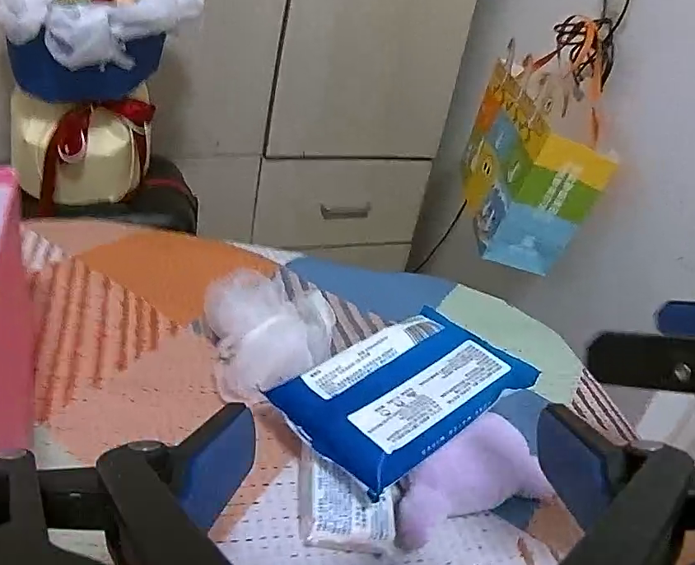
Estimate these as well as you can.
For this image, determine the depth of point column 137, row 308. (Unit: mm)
398 millimeters

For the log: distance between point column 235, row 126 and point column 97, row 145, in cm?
32.5 centimeters

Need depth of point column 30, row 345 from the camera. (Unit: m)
0.320 meters

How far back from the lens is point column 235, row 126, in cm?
98.9 centimeters

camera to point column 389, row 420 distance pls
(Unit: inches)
11.2 inches

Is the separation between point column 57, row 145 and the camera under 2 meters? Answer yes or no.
yes

